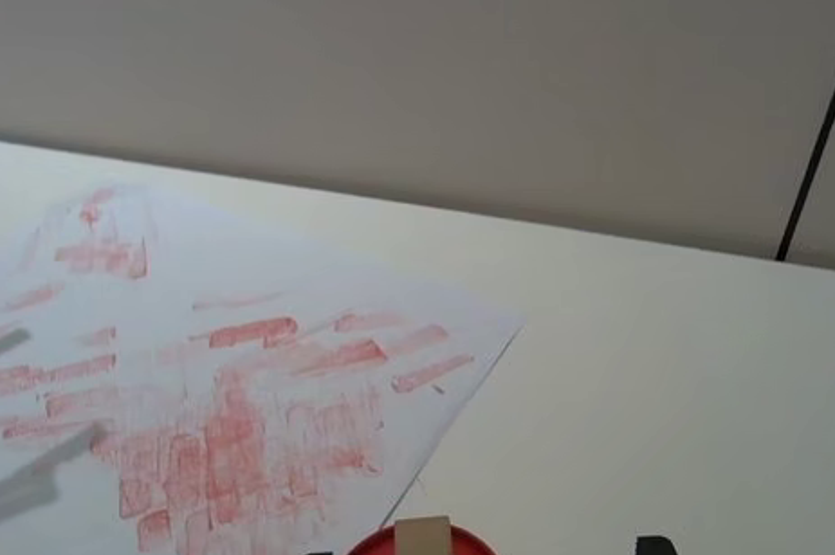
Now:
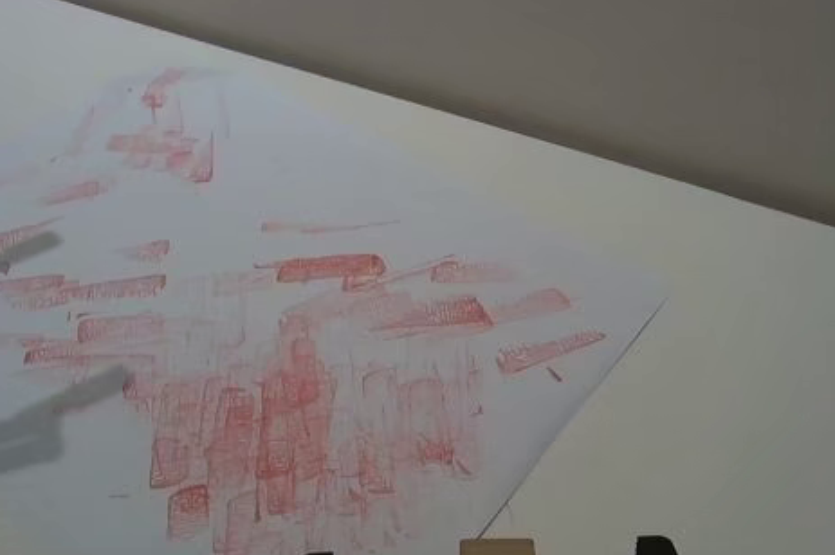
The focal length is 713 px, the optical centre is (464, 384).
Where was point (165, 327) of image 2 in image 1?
[119, 394]
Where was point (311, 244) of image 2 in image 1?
[234, 314]
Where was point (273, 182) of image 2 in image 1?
[198, 270]
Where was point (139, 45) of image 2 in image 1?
[73, 172]
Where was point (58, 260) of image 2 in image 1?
[22, 354]
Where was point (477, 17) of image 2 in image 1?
[350, 120]
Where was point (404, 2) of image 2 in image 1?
[291, 114]
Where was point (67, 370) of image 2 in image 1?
[41, 439]
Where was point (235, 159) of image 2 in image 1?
[164, 255]
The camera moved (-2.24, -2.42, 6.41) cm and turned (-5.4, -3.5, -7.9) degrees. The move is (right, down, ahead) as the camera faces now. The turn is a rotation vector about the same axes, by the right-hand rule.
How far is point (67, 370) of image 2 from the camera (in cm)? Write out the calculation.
In image 1: (41, 439)
Lens distortion: small
With the camera's turn undone = (41, 439) rotated by (5.4, 3.5, 7.9) degrees = (99, 317)
Parallax in y = 317 - 370 = -53 px
Pixels from centre = 317 - 384 = -67 px
Depth = (focal length * move down - pixels from centre * move ahead) / parallax = (713 * (-2.42) - (-67) * 6.41) / (-53) = (-1725.46 - (-429.47)) / (-53) = -1295.99 / (-53) = 24.5 cm
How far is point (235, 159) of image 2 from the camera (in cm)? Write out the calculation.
In image 1: (164, 255)
Lens distortion: small
With the camera's turn undone = (164, 255) rotated by (5.4, 3.5, 7.9) degrees = (232, 151)
Parallax in y = 151 - 159 = -8 px, too small to triangulate
Estimated depth ≈ 32.1 cm
